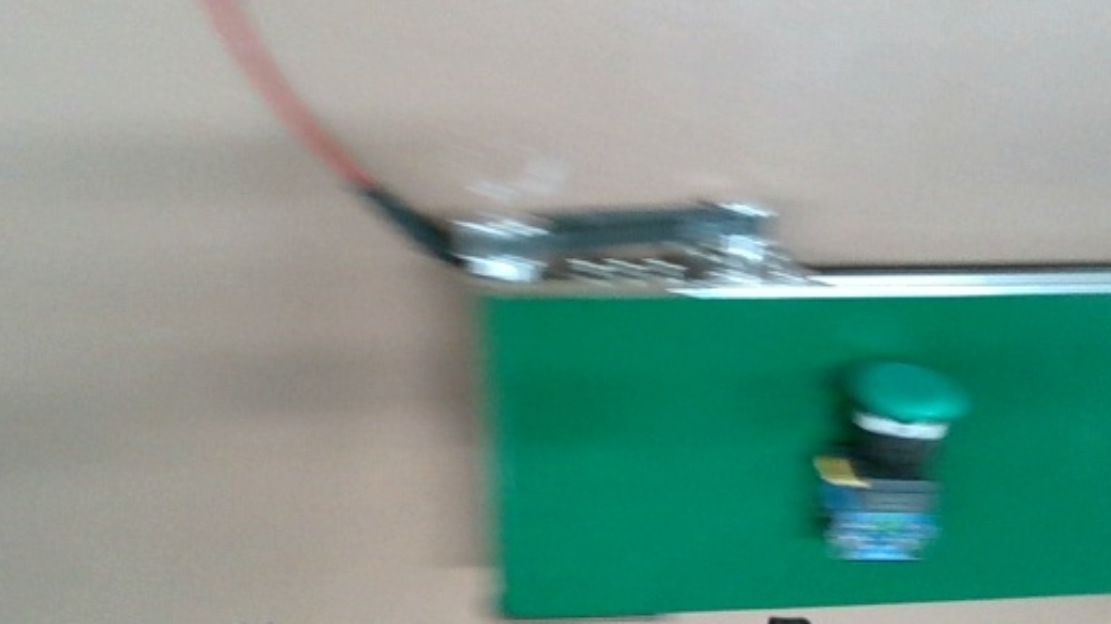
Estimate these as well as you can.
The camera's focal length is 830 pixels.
The green-capped button: how wide? -> 0.9 in
Length of the green-capped button (longest side)? -> 1.9 in
Guess how far the green-capped button is from the lens. -> 13.1 in
